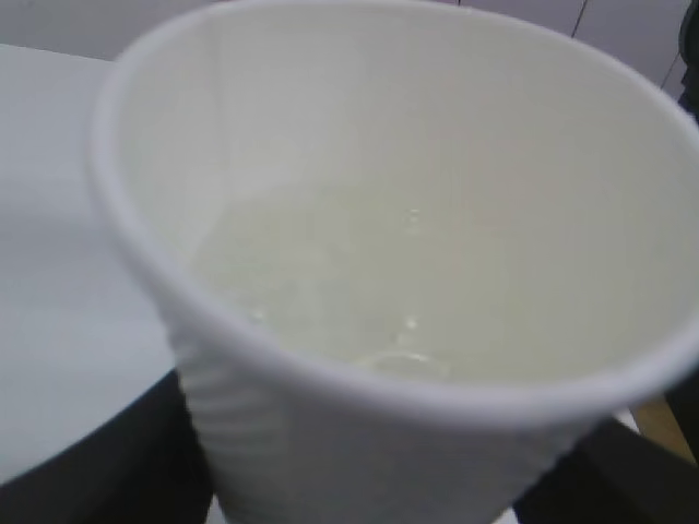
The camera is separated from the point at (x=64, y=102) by 434 mm.
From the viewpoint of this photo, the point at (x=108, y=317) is 254 mm away.
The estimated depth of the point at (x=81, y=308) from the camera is 255 mm.
